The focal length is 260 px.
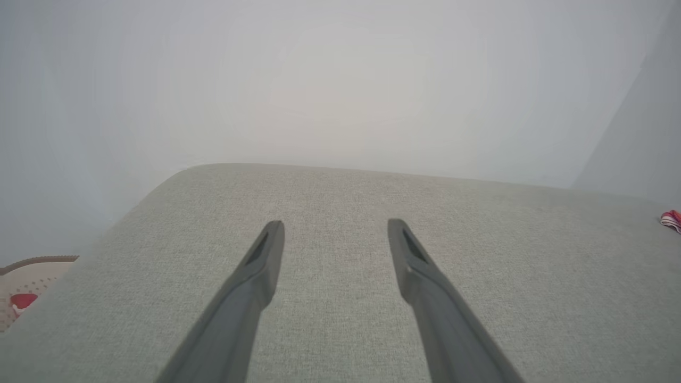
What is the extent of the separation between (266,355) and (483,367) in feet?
0.65

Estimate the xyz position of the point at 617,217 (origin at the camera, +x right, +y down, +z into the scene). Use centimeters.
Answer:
(43.4, 5.1, 39.1)

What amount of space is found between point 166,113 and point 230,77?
0.617 ft

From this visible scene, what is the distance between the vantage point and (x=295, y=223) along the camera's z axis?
0.34 meters

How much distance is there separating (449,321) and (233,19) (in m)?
0.64

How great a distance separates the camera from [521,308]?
250 mm

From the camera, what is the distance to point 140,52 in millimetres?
556

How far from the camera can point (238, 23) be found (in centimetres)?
53.3

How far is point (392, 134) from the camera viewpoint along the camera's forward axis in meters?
0.67

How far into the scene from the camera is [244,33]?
0.54 meters

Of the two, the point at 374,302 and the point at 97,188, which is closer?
the point at 374,302

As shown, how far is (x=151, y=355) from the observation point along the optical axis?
20.0 cm

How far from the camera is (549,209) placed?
0.39m

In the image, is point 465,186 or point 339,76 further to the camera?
point 339,76

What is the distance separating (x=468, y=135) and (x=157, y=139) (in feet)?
2.60

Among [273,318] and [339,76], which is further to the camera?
[339,76]

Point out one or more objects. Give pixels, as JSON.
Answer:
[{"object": "garment", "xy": [671, 220]}]

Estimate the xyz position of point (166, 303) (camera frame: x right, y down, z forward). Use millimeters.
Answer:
(-157, 109, 238)
